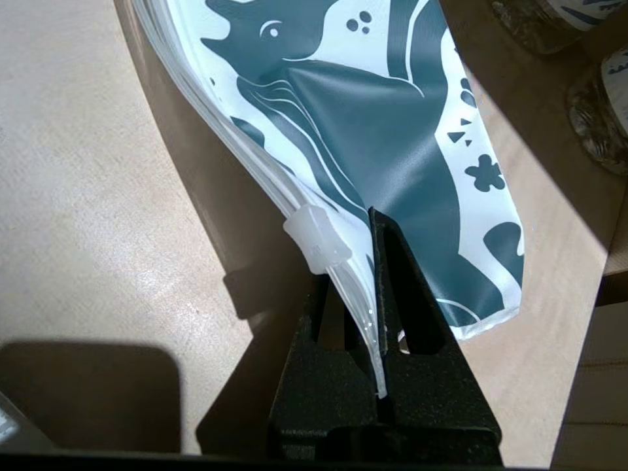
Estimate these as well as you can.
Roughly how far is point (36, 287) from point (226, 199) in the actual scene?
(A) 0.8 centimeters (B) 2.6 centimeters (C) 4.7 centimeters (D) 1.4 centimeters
C
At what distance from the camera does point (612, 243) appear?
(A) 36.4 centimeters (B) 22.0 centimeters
B
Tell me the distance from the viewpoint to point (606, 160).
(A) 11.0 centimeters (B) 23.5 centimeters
B
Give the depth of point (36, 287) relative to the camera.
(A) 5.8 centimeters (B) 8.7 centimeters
B
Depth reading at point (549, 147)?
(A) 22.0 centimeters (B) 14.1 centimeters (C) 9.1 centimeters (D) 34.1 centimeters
A
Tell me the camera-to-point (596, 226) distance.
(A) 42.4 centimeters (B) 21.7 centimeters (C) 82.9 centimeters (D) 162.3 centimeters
B
